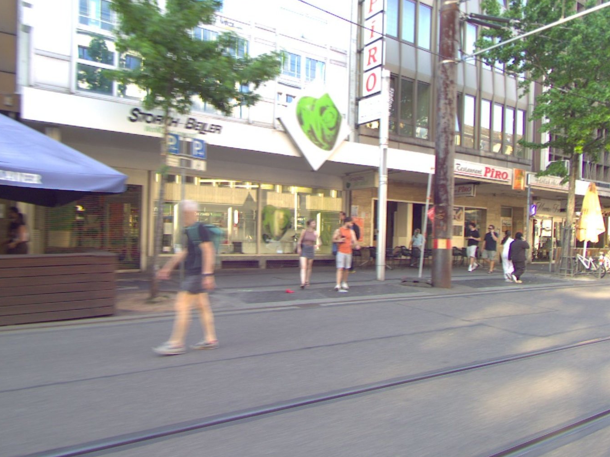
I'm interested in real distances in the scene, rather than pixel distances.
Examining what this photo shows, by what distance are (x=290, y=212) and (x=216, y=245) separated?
1136cm

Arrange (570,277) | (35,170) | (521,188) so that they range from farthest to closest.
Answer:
(521,188) > (570,277) > (35,170)

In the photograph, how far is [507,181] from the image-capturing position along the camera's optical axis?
1821 cm

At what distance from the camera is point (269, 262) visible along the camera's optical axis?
1508 centimetres

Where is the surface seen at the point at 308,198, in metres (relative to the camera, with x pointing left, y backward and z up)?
(-0.10, -17.08, 1.08)

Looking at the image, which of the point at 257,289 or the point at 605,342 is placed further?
the point at 257,289

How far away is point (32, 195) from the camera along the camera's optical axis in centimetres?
959

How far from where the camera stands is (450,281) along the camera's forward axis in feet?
42.6

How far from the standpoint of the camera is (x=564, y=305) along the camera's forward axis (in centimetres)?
1018

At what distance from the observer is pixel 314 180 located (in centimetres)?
1617

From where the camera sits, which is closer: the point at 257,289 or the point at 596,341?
the point at 596,341

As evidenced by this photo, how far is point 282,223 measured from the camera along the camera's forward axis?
1537cm

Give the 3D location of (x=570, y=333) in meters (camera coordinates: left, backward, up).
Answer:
(-4.15, -7.49, -1.60)

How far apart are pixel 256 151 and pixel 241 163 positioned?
5.54ft

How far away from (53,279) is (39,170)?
162cm

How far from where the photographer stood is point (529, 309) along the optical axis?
30.7 feet

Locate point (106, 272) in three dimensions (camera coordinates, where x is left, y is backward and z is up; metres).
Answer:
(3.17, -6.81, -0.67)

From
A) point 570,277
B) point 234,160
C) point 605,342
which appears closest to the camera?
point 605,342

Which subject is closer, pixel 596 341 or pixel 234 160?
pixel 596 341

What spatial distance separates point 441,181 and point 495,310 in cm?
431

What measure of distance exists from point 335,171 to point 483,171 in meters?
5.43

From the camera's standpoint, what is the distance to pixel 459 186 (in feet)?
61.1

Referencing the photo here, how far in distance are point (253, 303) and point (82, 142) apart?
6876 millimetres
